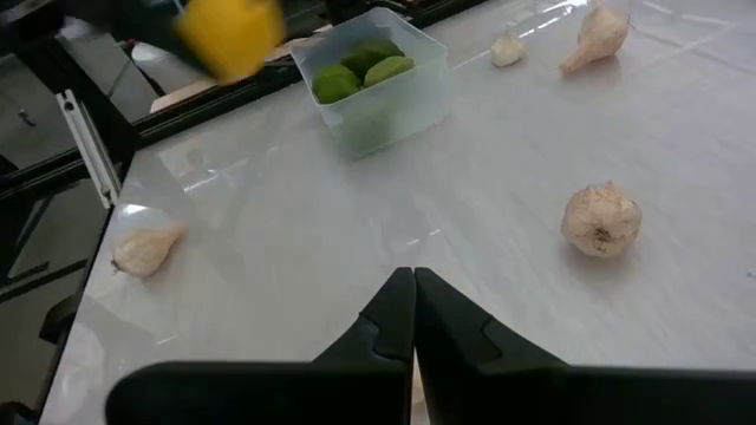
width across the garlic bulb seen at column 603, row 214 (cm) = 4.0
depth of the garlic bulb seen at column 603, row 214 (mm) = 209
